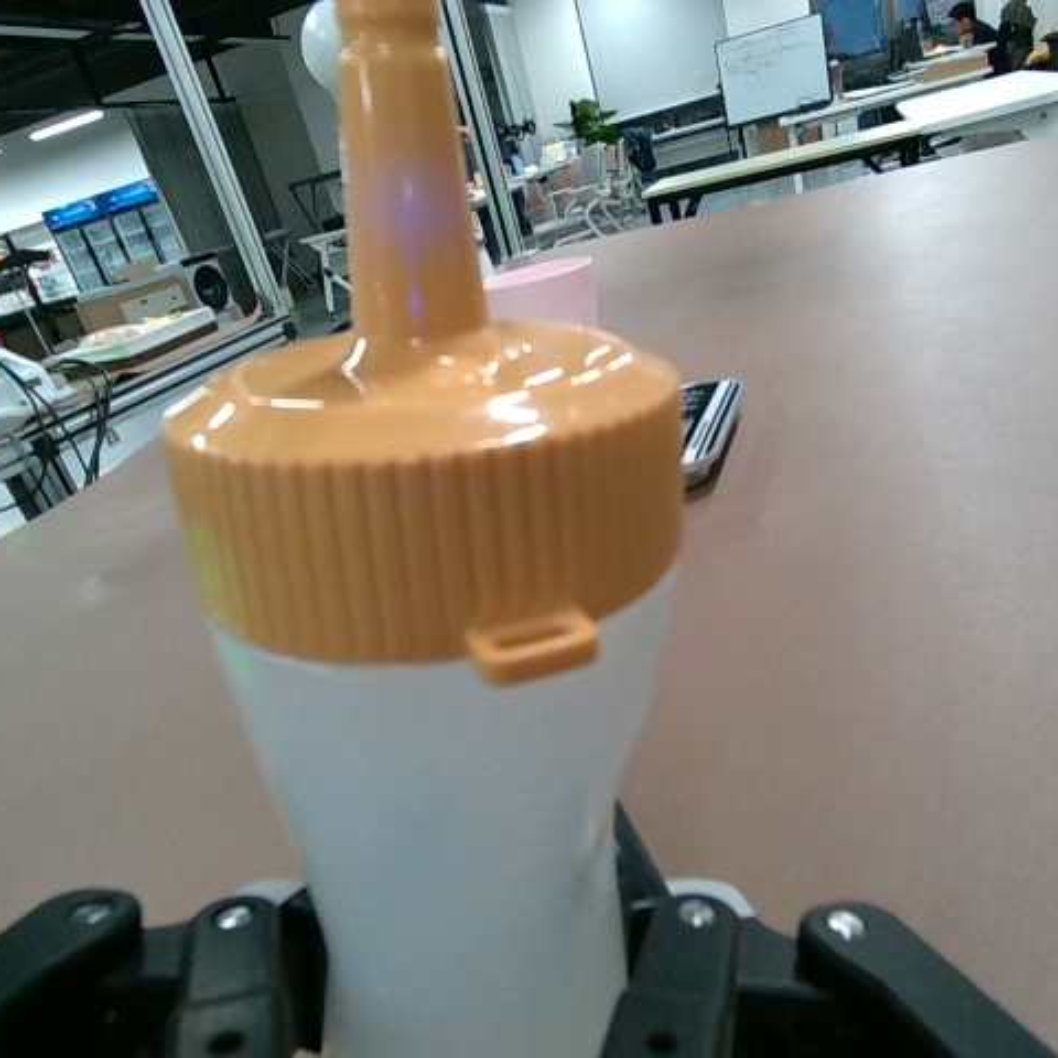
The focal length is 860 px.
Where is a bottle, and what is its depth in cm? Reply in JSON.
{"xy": [430, 497], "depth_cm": 7.8}
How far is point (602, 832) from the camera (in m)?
0.111
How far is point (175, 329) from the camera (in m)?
1.971
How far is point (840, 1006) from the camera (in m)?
0.097
